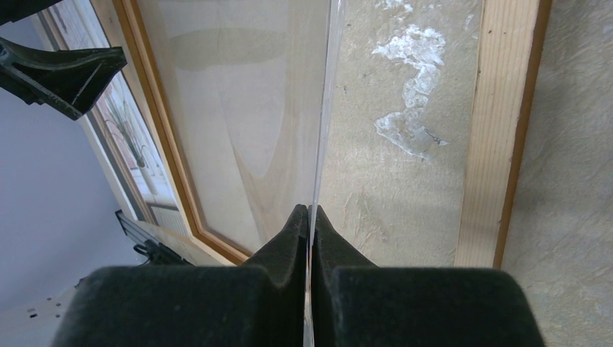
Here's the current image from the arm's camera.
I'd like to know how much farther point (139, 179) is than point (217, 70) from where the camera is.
Around 10.4 inches.
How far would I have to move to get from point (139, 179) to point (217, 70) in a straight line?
Around 13.6 inches.
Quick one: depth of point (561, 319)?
Around 5.5 inches.
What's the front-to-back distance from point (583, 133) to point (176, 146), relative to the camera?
Around 9.6 inches.
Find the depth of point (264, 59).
Around 7.9 inches.
